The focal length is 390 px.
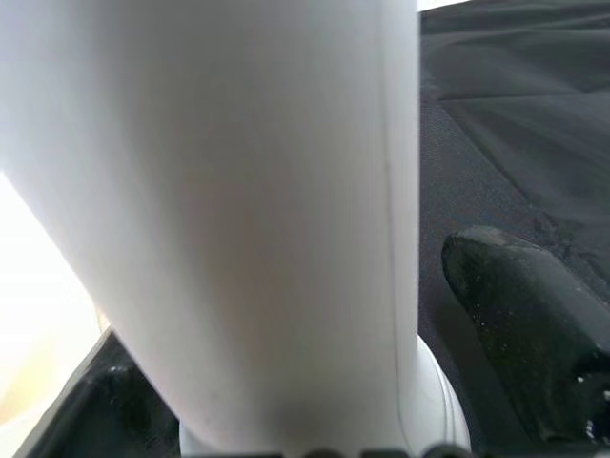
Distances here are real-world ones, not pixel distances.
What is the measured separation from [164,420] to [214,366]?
1.5 centimetres

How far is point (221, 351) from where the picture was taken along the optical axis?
62 mm

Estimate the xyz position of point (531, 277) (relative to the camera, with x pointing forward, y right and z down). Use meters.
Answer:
(0.066, 0.039, 0.009)

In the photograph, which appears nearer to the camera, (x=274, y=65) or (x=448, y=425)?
(x=274, y=65)

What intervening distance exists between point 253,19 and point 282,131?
0.50 inches

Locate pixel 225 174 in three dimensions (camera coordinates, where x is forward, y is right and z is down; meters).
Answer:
(0.049, -0.010, -0.006)

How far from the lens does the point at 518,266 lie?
0.070m

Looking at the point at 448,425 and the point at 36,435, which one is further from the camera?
the point at 448,425

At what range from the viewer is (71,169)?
0.052 meters

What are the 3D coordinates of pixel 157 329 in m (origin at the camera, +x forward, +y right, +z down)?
(0.062, -0.024, 0.017)

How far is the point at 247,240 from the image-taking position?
5.2 cm

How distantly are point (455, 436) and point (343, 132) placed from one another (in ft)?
0.231

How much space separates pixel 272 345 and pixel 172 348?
1.7 centimetres

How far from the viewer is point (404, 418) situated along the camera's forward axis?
7.1cm

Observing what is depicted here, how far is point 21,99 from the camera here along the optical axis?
0.049m

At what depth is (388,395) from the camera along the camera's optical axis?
6.7 centimetres

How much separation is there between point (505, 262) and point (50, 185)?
3.02 inches

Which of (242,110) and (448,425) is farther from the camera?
(448,425)

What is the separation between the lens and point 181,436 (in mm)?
70

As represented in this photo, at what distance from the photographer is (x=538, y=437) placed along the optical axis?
0.063 metres

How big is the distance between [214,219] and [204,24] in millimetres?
23
